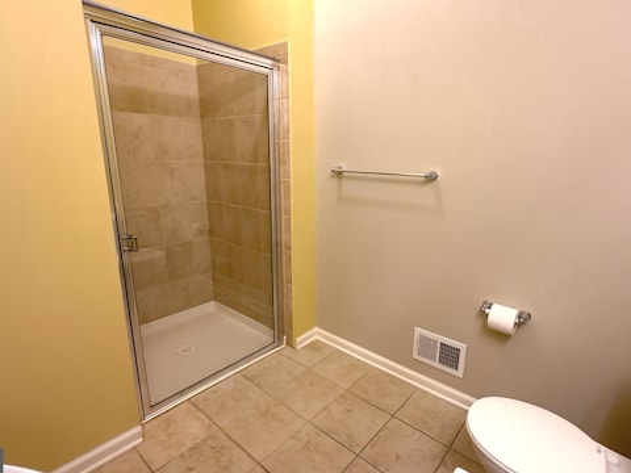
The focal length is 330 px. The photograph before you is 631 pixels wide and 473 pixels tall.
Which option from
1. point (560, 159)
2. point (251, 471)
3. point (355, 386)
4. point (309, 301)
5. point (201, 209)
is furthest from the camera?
point (201, 209)

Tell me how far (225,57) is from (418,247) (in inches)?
53.1

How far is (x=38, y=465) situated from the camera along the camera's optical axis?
1.31m

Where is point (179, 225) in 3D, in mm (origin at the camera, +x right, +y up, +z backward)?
(-982, 82, -2508)

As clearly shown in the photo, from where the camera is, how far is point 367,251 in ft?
5.99

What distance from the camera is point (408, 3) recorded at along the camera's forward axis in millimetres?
1426

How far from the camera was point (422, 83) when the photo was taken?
56.6 inches

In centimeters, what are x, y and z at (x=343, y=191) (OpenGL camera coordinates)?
(17, 26, -186)

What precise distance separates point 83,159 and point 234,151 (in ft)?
3.77

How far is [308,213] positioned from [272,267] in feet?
1.38

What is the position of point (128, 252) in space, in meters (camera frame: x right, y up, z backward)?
(-0.79, -0.07, -1.48)

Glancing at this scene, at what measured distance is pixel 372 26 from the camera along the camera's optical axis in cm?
155

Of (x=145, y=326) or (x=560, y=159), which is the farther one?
(x=145, y=326)

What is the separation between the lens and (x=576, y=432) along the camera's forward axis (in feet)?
3.18

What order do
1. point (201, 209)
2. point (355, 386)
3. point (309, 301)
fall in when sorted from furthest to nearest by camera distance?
point (201, 209) → point (309, 301) → point (355, 386)

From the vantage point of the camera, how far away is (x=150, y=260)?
242 centimetres

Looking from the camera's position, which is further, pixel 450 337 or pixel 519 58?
pixel 450 337

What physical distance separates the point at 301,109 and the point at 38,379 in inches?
63.8

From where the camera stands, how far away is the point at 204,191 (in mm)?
2577

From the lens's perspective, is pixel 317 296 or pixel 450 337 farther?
pixel 317 296

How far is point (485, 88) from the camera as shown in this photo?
1264 mm

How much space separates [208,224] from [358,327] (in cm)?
143

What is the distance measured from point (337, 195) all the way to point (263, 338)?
1.12 m
